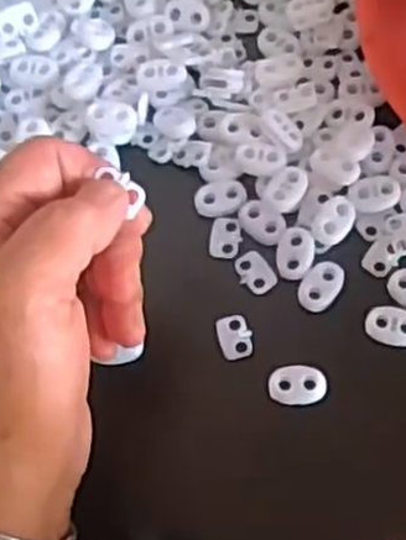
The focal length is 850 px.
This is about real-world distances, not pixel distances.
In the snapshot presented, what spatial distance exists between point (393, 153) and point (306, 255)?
62mm

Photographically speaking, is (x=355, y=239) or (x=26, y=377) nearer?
(x=26, y=377)

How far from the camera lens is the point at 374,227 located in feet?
1.203

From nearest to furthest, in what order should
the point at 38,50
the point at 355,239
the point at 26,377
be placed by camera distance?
the point at 26,377
the point at 355,239
the point at 38,50

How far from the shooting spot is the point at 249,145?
1.231 feet

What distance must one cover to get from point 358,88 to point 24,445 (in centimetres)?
23.2

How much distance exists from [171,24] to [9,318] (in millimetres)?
215

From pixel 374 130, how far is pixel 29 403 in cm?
20.9

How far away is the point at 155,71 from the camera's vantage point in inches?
15.51

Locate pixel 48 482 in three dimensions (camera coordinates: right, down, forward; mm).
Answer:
(-47, 65, 256)

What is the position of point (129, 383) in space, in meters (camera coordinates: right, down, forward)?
(-0.031, 0.048, 0.353)

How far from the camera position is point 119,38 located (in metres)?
0.408

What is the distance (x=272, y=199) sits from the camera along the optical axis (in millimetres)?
365

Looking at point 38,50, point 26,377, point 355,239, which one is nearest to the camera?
point 26,377

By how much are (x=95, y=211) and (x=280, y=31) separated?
0.182 metres

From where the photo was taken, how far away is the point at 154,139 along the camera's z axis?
0.392m

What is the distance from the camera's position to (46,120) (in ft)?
1.298

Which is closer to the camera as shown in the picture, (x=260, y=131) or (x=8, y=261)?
(x=8, y=261)

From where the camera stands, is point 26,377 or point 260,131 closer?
point 26,377

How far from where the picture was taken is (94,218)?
0.864ft

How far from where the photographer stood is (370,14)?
1.243 ft

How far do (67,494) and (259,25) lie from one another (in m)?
0.243

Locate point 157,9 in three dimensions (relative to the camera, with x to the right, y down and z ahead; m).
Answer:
(-0.021, -0.121, 0.409)
